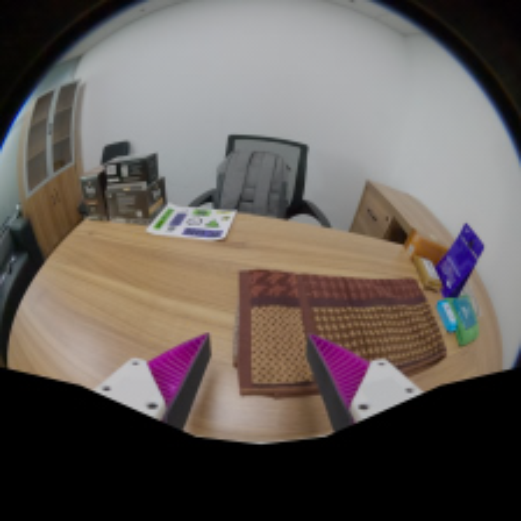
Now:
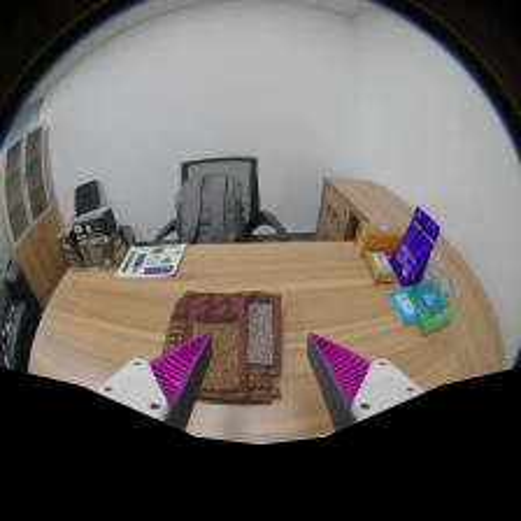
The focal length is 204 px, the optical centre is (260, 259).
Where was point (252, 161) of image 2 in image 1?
[303, 148]
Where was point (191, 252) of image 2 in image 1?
[243, 220]
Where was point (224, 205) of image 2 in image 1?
[270, 185]
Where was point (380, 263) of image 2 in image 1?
[429, 270]
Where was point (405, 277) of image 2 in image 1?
[449, 288]
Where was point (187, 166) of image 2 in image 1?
[234, 139]
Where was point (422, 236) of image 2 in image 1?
[467, 250]
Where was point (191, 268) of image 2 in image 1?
[244, 237]
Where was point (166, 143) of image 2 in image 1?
[210, 115]
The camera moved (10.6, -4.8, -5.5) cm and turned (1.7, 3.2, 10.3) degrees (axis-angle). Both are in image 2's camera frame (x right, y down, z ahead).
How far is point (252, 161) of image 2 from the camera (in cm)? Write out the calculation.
In image 1: (303, 148)
Lens distortion: too large to triangulate
Depth ≈ 98.5 cm
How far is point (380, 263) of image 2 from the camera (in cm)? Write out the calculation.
In image 1: (429, 270)
Lens distortion: too large to triangulate
Depth ≈ 46.7 cm
